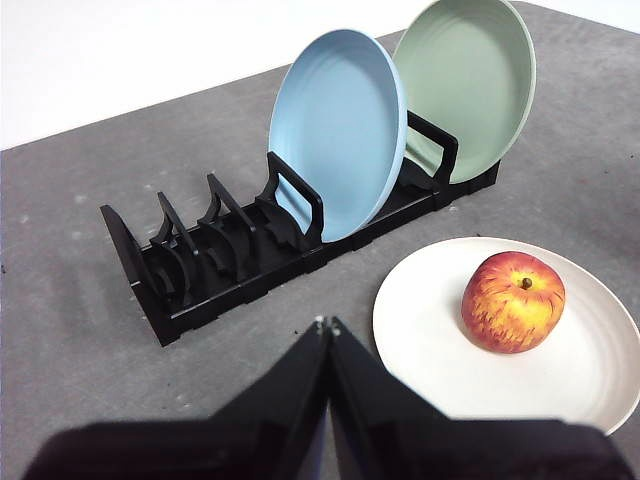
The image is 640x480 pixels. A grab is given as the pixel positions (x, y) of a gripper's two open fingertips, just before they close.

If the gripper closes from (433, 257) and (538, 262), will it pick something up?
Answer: No

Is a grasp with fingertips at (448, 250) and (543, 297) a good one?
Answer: No

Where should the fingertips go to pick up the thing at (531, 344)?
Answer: [[454, 284], [571, 328]]

